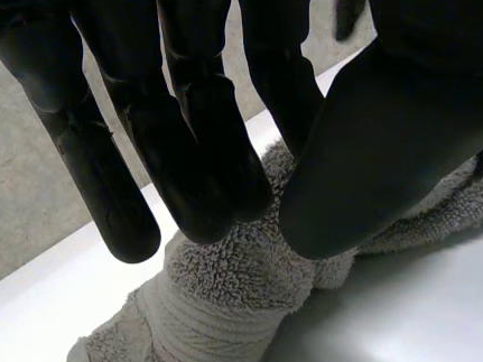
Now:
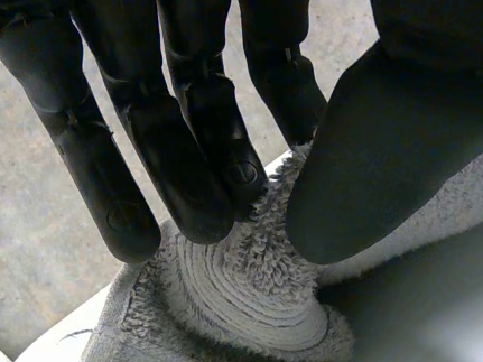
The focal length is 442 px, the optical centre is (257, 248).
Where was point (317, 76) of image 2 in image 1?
hidden
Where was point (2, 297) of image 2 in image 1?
out of view
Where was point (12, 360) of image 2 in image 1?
out of view
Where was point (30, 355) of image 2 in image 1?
out of view
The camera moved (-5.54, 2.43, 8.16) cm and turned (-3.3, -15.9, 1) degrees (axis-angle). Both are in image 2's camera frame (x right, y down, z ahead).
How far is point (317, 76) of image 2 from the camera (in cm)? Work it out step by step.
In image 1: hidden, so can't triangulate
Depth ≈ 68.8 cm
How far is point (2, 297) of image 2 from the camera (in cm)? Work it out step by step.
In image 1: out of view, so can't triangulate
Depth ≈ 64.9 cm
